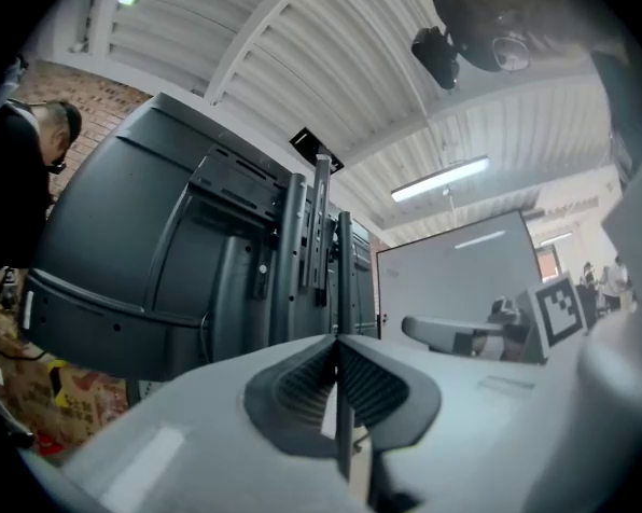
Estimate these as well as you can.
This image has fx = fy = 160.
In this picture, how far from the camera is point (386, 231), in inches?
121 in, roughly.
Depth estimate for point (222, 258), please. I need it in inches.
13 in or so.
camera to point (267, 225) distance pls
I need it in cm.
Close to 36 cm.
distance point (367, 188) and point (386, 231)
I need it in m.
~1.18 m
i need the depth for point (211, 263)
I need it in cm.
30 cm or so.
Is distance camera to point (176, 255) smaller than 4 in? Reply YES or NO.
NO
